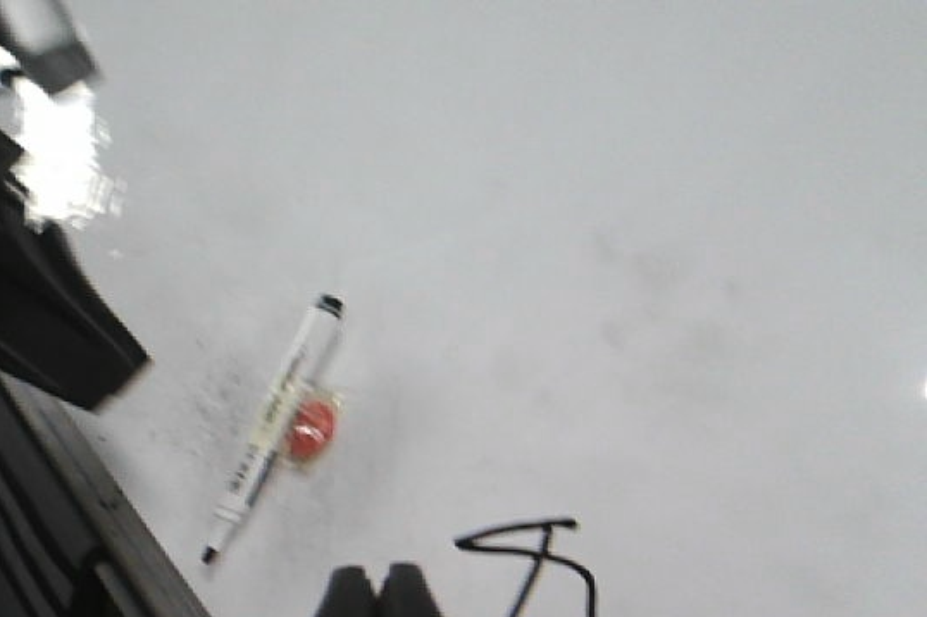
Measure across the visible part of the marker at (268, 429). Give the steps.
Physical span: about 13.6 cm
Edges: (203, 561), (334, 299)
Span in the image = sqrt((334 - 203)^2 + (561 - 299)^2) = 293 px
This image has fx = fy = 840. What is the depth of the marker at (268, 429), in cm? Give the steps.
Distance = focal length * physical span / span in the image = 840 * 13.6 / 293 = 39.0 cm
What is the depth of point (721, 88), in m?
0.380
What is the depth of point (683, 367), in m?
0.345
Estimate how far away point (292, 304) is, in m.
0.444
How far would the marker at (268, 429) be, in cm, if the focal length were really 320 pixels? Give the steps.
Distance = focal length * physical span / span in the image = 320 * 13.6 / 293 = 14.9 cm
